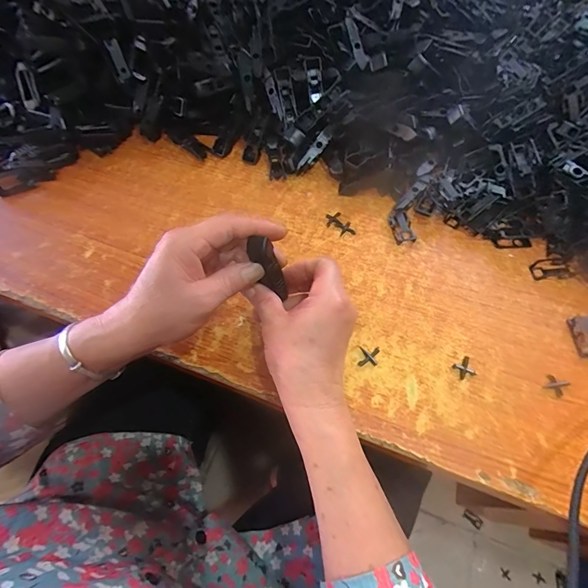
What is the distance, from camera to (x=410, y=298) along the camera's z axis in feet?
1.209

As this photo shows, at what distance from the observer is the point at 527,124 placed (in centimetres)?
38.9

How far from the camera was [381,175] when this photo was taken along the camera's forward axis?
412 mm

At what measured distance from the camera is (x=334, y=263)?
12.24 inches

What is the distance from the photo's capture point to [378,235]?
40.4 cm

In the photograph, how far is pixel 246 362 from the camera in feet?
1.118

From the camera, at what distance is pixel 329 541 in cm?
25.2

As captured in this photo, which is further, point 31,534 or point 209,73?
point 209,73

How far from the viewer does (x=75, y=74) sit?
43.4 cm

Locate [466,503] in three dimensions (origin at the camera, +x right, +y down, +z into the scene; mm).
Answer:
(363, 440, 792)

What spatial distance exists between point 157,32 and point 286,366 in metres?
0.429

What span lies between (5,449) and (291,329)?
0.256 metres

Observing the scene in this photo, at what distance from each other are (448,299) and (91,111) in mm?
457

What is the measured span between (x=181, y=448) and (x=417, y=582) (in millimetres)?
340

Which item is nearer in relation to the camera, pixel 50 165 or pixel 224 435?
pixel 50 165

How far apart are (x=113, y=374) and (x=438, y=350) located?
0.284 meters

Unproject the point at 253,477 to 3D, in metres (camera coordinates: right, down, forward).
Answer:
(-0.090, 0.410, 0.838)

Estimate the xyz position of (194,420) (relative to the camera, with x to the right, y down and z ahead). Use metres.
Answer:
(-0.141, 0.180, 0.534)

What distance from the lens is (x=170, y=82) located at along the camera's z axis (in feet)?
1.476

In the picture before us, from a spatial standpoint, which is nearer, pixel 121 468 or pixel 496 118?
pixel 496 118

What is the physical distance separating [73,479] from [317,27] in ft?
1.940

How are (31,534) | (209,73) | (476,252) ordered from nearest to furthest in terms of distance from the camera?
(31,534) < (476,252) < (209,73)

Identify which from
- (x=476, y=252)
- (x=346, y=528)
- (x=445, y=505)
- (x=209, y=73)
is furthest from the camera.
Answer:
(x=445, y=505)
